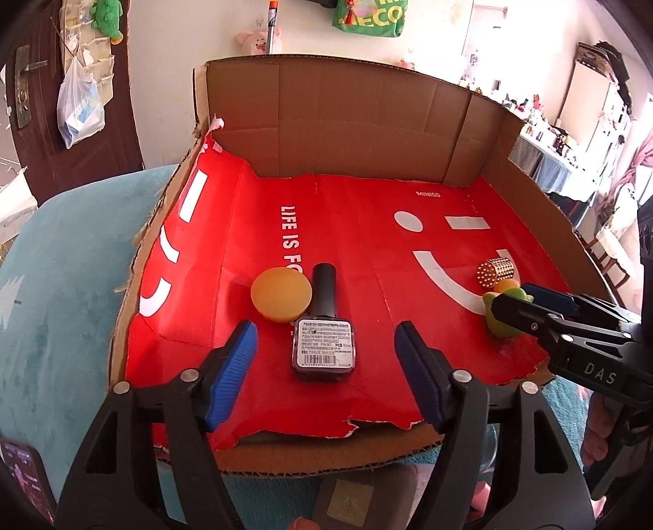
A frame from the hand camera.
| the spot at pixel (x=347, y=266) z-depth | 8 in |
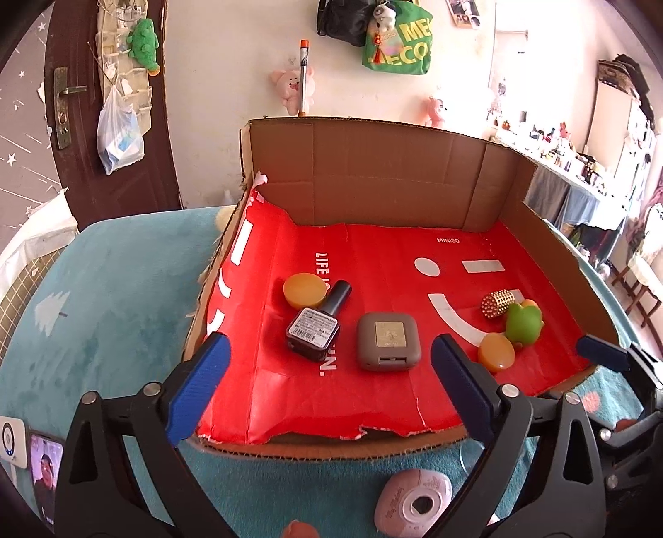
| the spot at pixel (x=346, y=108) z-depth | 43 in |
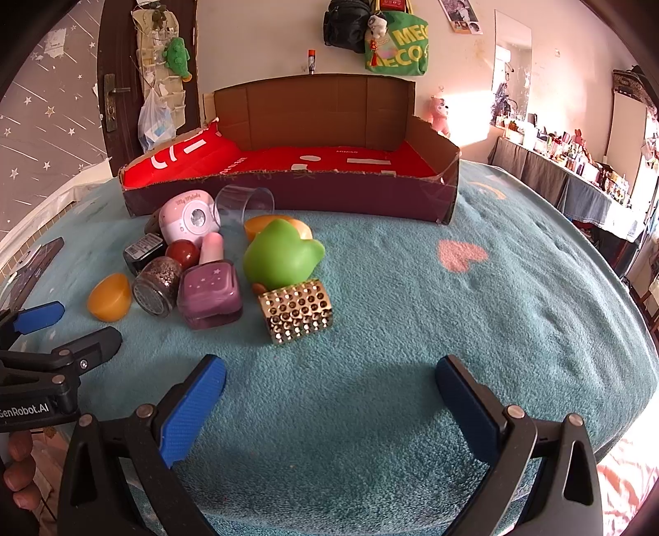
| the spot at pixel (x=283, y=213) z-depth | 9 in |
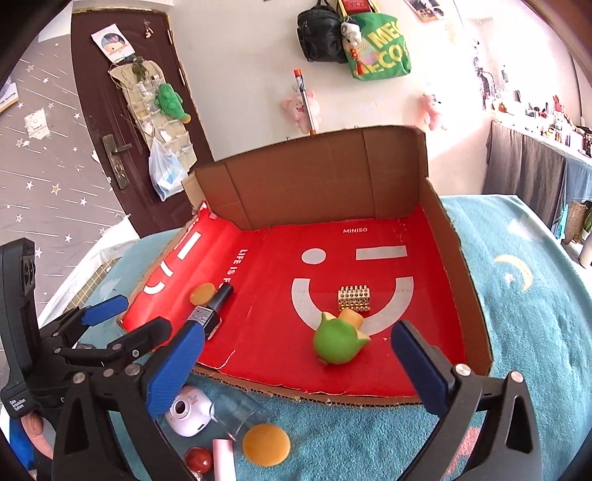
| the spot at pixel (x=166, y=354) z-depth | 3 in |
